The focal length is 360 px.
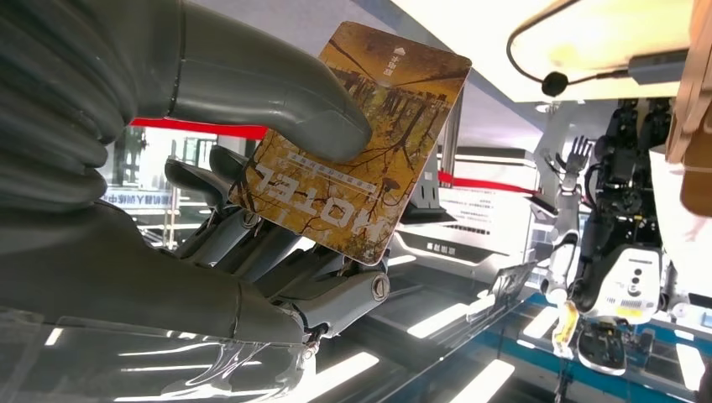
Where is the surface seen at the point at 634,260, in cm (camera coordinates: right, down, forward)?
(128.5, 24.9, 164.6)

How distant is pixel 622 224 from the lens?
5.796 ft

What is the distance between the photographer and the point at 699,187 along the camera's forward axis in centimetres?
17.0

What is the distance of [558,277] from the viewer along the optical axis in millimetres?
1764

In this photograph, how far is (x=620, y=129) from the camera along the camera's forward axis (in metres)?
1.739

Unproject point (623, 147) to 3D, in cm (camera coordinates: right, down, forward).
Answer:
(128.8, -28.5, 171.7)

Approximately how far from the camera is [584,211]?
6.061 feet

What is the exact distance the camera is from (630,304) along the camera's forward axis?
166.7 centimetres

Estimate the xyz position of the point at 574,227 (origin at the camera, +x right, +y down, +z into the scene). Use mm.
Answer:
(1057, 103, 1727)

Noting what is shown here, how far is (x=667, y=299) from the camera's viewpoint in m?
1.754

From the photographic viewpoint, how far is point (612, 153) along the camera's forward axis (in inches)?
68.03

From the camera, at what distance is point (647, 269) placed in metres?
1.644
